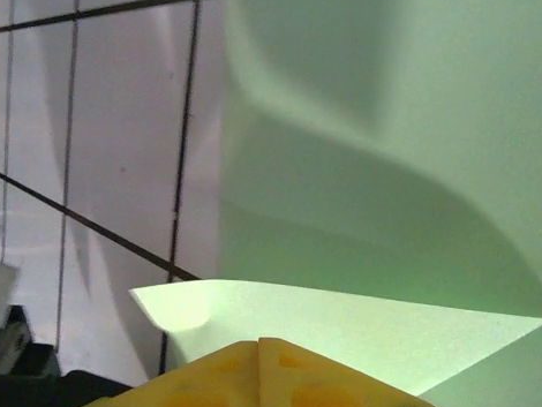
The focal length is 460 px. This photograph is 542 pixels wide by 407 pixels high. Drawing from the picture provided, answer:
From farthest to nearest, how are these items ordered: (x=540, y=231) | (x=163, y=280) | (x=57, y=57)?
(x=57, y=57), (x=163, y=280), (x=540, y=231)

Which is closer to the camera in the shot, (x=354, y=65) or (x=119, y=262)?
(x=354, y=65)

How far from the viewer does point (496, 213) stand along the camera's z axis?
3.74 inches

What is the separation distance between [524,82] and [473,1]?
21mm

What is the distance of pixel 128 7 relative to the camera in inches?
7.37

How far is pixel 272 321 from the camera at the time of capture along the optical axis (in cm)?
14.1

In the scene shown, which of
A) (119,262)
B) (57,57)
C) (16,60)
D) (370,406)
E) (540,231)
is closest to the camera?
(370,406)

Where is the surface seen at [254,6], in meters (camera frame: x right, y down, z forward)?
(-0.005, -0.060, 0.138)

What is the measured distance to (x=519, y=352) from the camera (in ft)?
0.306

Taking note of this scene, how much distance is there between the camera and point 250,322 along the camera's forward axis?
0.148 metres

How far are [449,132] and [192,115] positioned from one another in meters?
0.091

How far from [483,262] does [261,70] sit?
0.267 ft

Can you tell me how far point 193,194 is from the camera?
162 millimetres

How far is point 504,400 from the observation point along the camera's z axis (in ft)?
0.313

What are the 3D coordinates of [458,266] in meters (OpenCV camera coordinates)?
(0.040, 0.014, 0.101)

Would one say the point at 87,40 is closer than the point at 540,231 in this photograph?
No

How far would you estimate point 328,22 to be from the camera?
121 mm

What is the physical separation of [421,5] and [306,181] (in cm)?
5.2

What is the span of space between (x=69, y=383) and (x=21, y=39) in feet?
0.747

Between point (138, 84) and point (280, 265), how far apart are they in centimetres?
10.0

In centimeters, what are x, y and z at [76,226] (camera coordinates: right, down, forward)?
(-10.0, 1.2, 22.9)

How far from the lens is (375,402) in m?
0.067

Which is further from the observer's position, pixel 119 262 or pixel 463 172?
pixel 119 262
